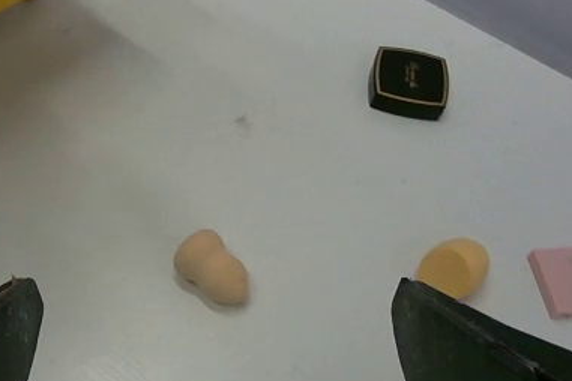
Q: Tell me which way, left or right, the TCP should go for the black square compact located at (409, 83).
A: Right.
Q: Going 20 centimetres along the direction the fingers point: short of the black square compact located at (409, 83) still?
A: Yes.
